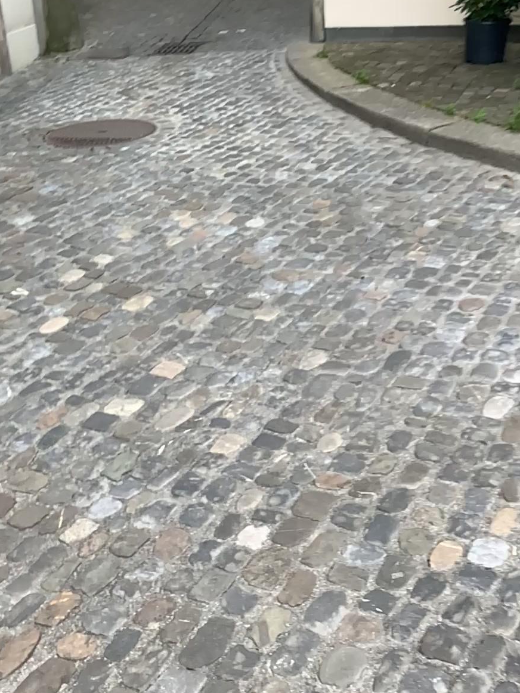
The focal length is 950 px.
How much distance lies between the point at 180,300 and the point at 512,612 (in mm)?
2003

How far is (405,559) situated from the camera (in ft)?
7.25

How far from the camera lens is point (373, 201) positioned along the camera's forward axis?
177 inches

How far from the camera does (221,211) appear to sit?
452 centimetres

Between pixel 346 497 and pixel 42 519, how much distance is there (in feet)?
2.57

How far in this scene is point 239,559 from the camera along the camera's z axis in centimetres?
225

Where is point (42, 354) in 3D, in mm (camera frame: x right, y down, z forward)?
(-752, 26, 3316)

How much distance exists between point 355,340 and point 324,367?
0.72ft

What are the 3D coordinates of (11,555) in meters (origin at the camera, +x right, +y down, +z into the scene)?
(-0.61, 0.51, 2.31)

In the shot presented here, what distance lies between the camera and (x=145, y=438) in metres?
2.77

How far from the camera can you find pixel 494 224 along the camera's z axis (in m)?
4.21

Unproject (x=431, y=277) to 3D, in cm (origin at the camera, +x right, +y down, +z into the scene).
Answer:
(67, -27, 374)

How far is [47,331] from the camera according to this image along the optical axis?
3484mm

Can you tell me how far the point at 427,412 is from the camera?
2796 millimetres

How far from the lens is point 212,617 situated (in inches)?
81.7

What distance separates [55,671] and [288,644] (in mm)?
485
